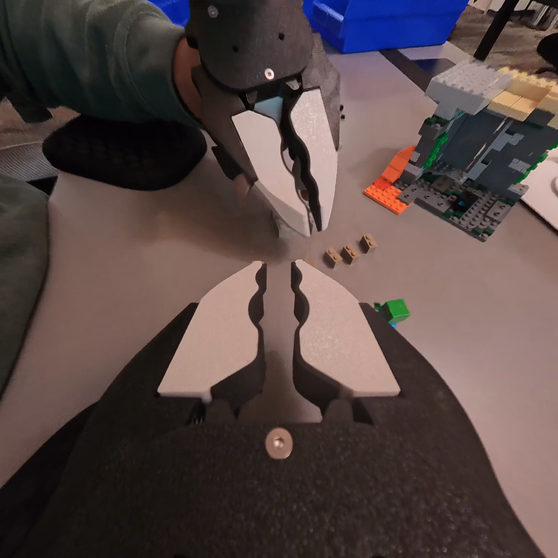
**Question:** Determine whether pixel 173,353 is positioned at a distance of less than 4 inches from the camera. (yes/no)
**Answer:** Yes

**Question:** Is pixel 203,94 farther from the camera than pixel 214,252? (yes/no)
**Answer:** No

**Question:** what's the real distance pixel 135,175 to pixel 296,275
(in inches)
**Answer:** Just about 9.4 inches.

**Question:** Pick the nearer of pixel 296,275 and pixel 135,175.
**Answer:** Pixel 296,275 is nearer the lens.

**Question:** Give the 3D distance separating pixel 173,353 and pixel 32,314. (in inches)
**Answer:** Straight line: 7.8 inches.

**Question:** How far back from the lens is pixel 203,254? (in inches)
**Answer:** It's roughly 8.7 inches from the lens.

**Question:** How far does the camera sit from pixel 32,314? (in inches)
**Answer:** Roughly 7.4 inches from the viewpoint.

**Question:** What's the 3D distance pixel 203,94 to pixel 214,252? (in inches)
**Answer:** Looks like 4.7 inches.

